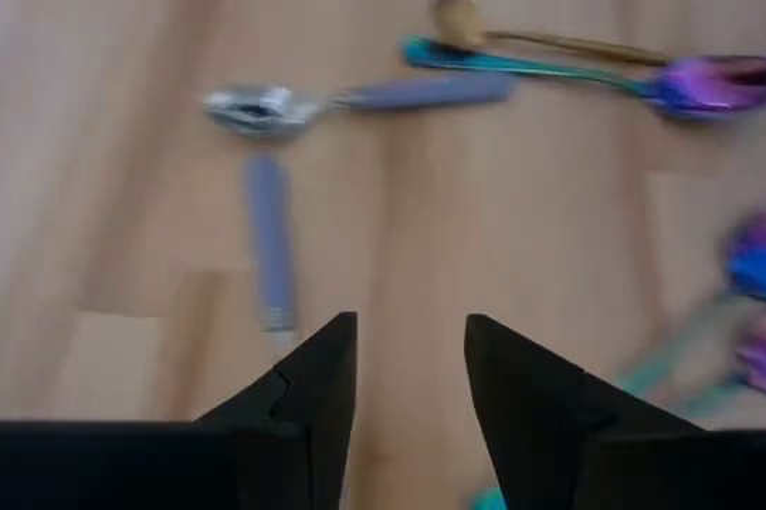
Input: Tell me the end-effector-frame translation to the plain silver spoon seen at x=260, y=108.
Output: Move the gripper 6.9 centimetres left, 4.8 centimetres up and 14.6 centimetres forward.
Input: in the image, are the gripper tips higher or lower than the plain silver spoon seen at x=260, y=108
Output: The gripper tips are lower in the image.
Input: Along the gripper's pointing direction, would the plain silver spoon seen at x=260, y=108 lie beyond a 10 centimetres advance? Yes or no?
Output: yes
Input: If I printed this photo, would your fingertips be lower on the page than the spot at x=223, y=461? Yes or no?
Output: No.
